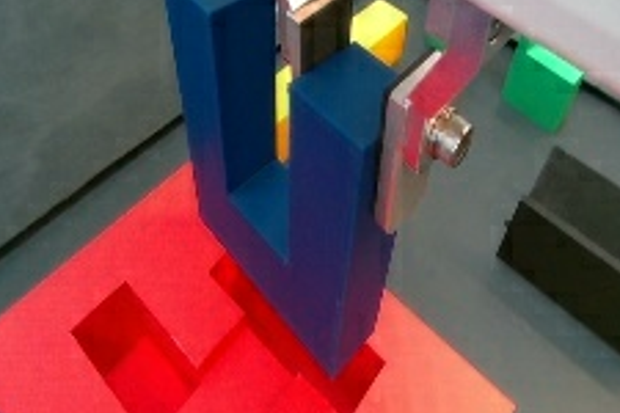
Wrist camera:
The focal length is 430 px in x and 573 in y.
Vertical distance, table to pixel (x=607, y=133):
0.0cm.
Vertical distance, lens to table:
25.8cm.
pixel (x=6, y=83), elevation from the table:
6.1cm.
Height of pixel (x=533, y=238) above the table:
3.1cm.
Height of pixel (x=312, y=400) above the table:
5.3cm.
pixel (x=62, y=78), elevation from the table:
5.2cm.
